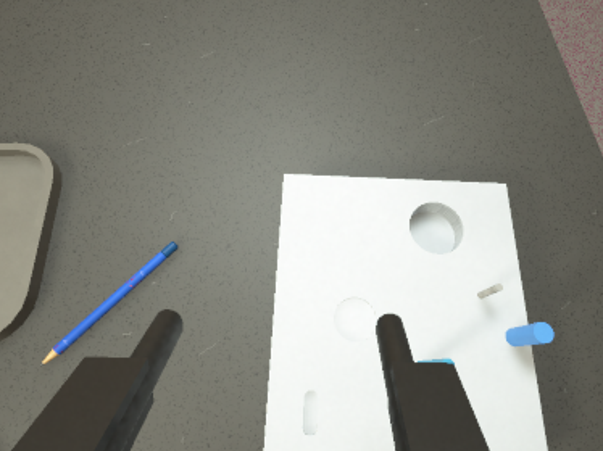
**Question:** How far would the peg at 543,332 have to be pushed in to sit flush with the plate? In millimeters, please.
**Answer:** Approx. 42 mm

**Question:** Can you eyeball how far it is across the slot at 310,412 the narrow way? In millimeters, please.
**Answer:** Approx. 10 mm

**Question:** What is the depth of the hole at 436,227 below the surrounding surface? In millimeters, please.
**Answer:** Approx. 23 mm

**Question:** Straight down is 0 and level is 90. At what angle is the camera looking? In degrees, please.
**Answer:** Approx. 19 degrees

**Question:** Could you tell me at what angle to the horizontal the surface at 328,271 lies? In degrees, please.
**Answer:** Approx. 0 degrees

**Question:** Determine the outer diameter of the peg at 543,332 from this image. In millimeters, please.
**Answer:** Approx. 13 mm

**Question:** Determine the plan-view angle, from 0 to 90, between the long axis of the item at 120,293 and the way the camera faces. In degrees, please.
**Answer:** Approx. 45 degrees

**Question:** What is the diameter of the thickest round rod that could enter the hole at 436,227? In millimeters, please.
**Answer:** Approx. 46 mm

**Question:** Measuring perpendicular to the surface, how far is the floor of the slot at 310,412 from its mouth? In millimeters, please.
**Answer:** Approx. 4 mm

